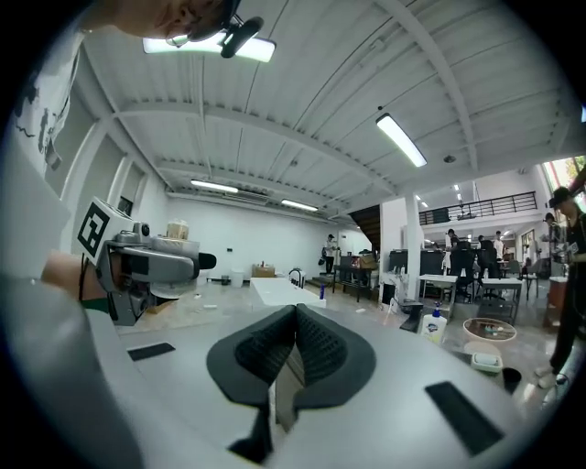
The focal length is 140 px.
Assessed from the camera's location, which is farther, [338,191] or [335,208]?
[335,208]

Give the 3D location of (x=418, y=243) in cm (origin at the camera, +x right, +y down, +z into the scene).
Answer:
(295.8, 18.4, 269.8)

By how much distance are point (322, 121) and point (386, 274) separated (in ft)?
10.790

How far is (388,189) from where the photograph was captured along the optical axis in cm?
310.1

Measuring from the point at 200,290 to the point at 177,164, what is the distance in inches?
134.90

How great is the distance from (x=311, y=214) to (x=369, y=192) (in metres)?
2.540

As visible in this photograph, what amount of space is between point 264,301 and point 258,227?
152.04 inches

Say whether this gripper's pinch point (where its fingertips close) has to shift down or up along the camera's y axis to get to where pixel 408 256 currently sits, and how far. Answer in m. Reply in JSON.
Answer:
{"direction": "down", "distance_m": 0.443}

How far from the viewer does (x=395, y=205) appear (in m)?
4.168

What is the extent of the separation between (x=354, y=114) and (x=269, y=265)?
16.407ft

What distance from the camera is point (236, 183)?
395.6 centimetres

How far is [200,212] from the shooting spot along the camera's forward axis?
4307 mm

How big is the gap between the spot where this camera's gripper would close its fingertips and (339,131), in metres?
2.630

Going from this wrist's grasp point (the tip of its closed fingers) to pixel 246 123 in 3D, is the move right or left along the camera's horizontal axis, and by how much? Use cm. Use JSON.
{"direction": "left", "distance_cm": 71.6}

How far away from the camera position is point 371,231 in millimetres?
5226

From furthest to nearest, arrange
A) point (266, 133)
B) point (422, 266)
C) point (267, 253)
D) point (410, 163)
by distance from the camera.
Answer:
point (267, 253) → point (422, 266) → point (410, 163) → point (266, 133)

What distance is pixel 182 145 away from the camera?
214.9cm

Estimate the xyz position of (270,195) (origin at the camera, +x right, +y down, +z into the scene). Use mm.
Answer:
(-864, -1359, 4565)

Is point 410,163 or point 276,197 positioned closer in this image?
point 410,163

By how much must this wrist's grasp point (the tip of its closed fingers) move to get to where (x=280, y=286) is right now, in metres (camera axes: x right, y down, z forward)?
(-0.273, 0.870, 2.323)

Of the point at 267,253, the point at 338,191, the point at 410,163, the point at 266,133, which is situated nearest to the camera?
the point at 266,133

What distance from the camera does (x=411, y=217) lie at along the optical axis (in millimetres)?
2863

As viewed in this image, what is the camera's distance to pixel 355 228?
6.821m

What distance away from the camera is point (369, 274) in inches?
150.08

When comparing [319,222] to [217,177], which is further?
[319,222]

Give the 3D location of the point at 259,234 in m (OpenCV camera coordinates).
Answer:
(-1.374, -0.022, 5.130)

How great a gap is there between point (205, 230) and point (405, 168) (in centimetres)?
608.4
